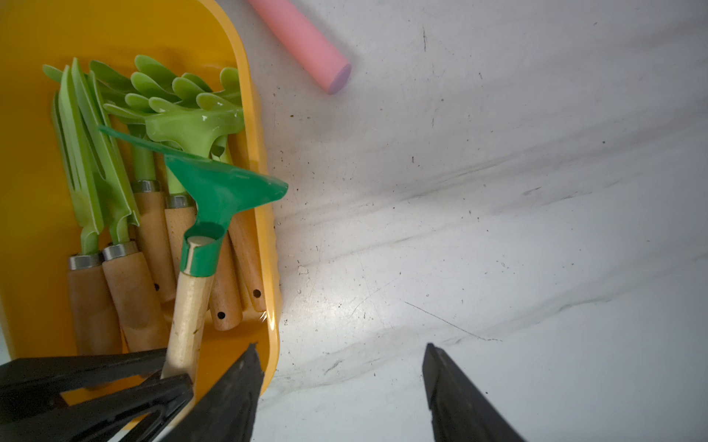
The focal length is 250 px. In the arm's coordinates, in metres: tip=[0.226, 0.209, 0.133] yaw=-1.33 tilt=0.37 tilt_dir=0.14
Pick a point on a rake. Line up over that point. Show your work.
Rake: at (222, 187)
Going straight down, the gripper lands at: (342, 270)
Error right in the image ≈ -0.058 m
Error up in the image ≈ 0.063 m
Image right, in the arm's axes = (cos(yaw), sin(yaw)) = (cos(-1.33), sin(-1.33)) = (0.238, -0.971)
Image up, in the arm's axes = (-sin(yaw), cos(yaw)) = (0.971, 0.238)
Move = error right * image right + error up * image up = -0.058 * (0.238, -0.971) + 0.063 * (0.971, 0.238) = (0.047, 0.071) m
Target = tip + move = (0.226, 0.209) + (0.047, 0.071) = (0.273, 0.280) m
Distance to move = sqrt(0.047^2 + 0.071^2) = 0.085 m
Lined up to begin with (within 0.02 m)? 0.085 >= 0.02, so no
